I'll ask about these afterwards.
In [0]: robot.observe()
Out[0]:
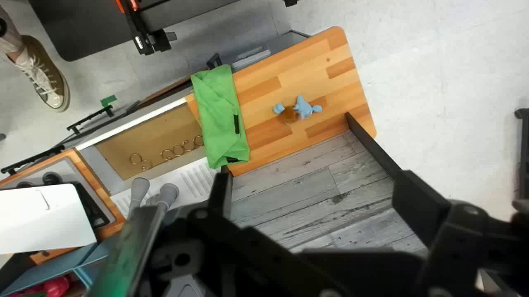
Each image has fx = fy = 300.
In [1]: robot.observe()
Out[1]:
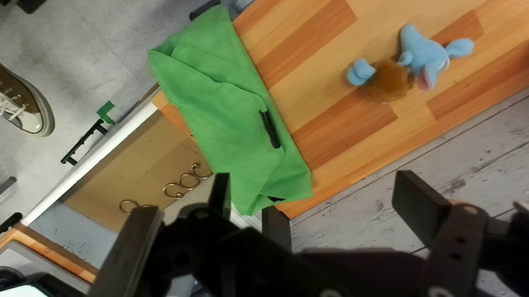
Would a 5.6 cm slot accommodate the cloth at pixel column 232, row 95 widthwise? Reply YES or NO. NO
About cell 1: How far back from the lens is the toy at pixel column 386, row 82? 29.3 cm
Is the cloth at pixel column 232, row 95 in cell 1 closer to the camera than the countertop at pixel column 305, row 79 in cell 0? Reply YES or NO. YES
